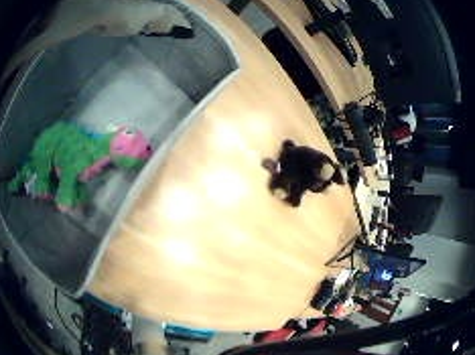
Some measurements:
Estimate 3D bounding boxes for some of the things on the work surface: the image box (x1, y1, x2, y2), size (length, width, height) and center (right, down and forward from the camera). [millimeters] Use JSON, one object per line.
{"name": "dark brown teddy bear", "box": [262, 140, 345, 207], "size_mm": [151, 133, 130], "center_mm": [157, 0, 351]}

